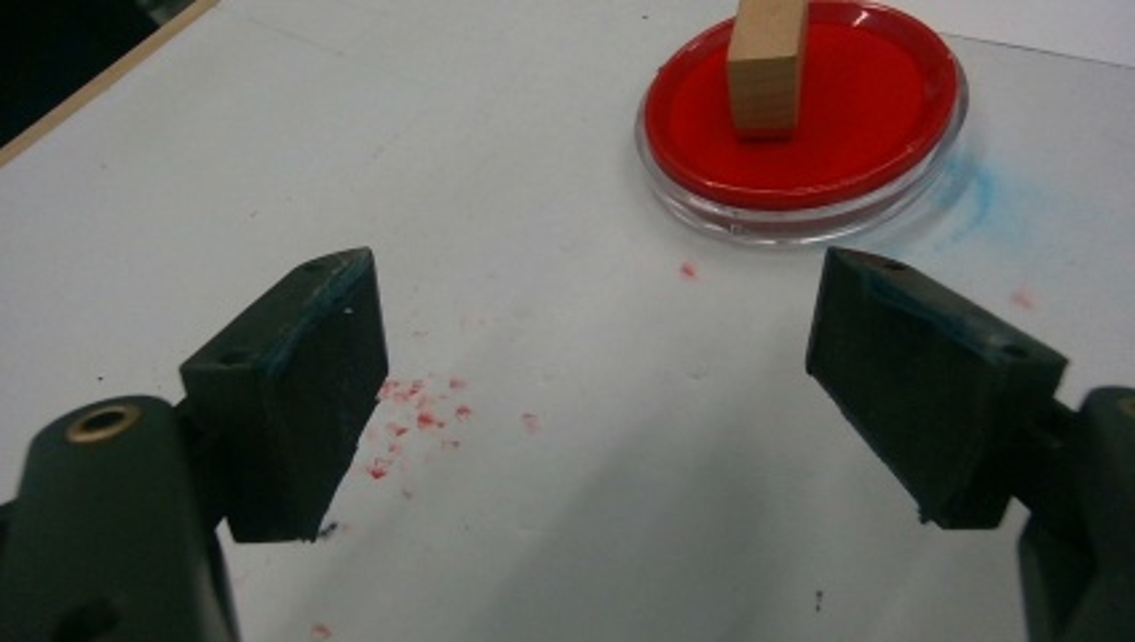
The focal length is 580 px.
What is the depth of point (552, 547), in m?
0.12
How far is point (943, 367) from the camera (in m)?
0.07
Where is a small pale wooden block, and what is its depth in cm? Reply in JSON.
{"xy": [769, 25], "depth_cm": 13.0}
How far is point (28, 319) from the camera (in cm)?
22.6
